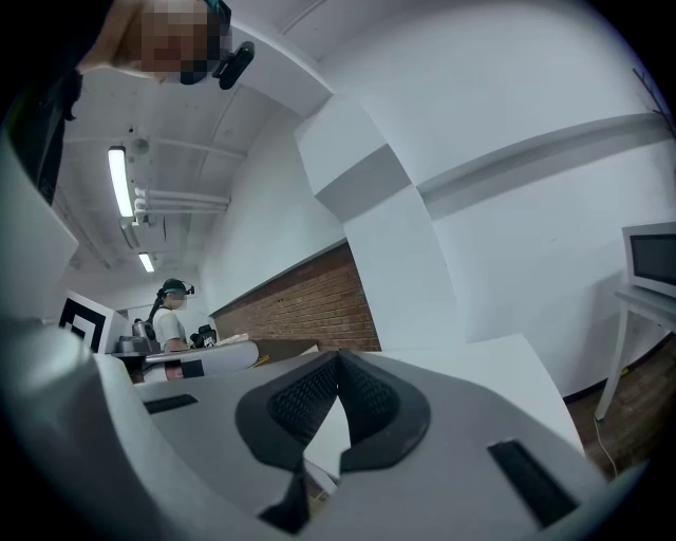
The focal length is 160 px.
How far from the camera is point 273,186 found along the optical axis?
1255 millimetres

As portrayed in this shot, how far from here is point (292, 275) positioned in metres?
1.41

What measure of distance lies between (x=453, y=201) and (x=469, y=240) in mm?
205

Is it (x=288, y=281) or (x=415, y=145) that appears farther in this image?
(x=288, y=281)

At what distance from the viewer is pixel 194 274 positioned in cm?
384.1

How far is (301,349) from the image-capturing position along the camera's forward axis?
3.911ft

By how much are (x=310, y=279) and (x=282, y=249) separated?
0.33 meters

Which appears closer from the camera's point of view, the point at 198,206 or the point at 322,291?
the point at 322,291

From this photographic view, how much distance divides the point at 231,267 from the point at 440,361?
242.9 cm

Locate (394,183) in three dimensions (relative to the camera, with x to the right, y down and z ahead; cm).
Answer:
(23.6, -36.9, 61.3)

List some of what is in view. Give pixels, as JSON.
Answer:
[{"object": "headset", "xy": [190, 290]}]

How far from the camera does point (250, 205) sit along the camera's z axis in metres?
1.51

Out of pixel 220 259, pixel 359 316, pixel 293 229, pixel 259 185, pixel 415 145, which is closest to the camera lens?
pixel 415 145

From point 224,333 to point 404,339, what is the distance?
14.019 feet

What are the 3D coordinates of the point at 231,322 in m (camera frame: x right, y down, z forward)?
(-2.136, 1.058, 2.738)

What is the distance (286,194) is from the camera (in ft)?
3.78

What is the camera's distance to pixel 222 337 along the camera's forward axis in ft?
11.59

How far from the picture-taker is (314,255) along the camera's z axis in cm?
106.9
